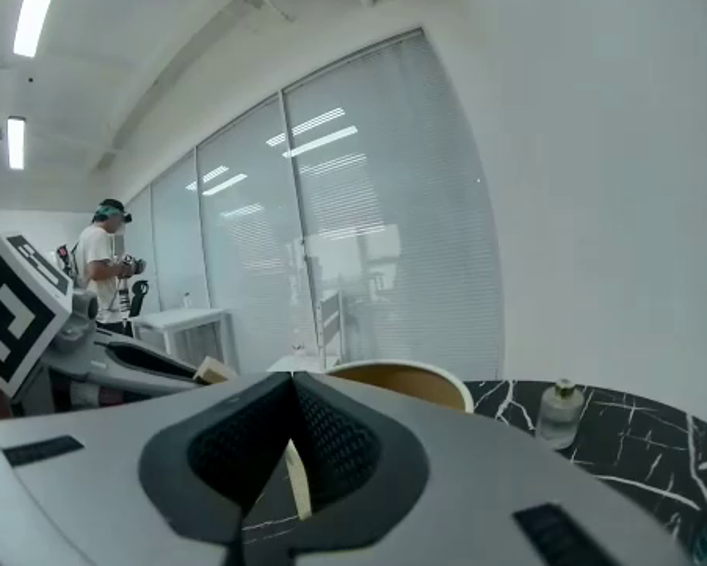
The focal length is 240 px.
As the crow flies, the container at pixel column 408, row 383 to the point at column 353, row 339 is one hundred twenty-three centimetres.
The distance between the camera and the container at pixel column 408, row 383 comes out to twenty-nine centimetres.
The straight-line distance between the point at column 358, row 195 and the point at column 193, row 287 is one hundred seventy-eight centimetres.
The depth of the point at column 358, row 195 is one hundred thirty-six centimetres.
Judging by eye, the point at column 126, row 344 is fourteen centimetres from the camera.
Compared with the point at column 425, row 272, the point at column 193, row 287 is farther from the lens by sixty-five centimetres.
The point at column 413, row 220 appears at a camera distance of one hundred twenty-eight centimetres.
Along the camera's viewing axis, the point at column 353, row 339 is one hundred fifty centimetres out.
